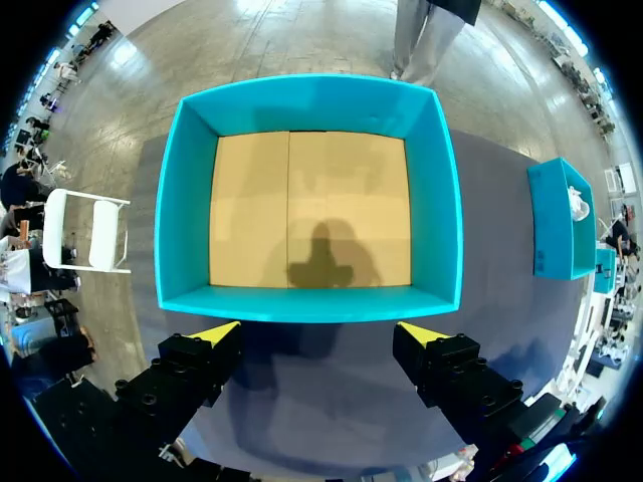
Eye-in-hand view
is point (437, 129) more distant from the lens than the shoebox at (250, 202)
A) Yes
B) No
B
Let me know the depth of point (171, 98).
A) 99.6 cm
B) 190.9 cm
C) 701.7 cm
D) 366.0 cm
A
How much is the distance from the shoebox at (250, 202) to point (337, 362)?
A) 16.8 cm
B) 8.8 cm
C) 32.2 cm
C
Are the camera and point (337, 362) separated by more than 50 cm?
A) No
B) Yes
A
camera to point (328, 258) distance pls
A) 22.1 cm
B) 34.3 cm
C) 14.3 cm
B
What is the depth value of point (297, 388)?
A) 71.0 cm
B) 34.6 cm
B
